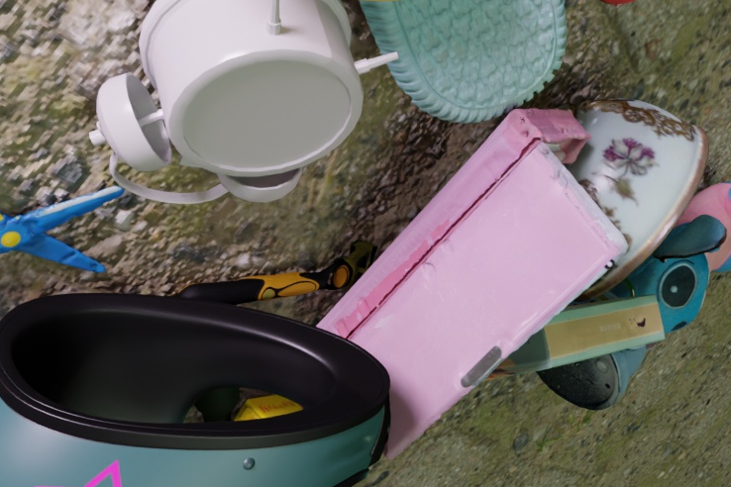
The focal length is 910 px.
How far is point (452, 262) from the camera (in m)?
0.555
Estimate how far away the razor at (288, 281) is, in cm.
61.0
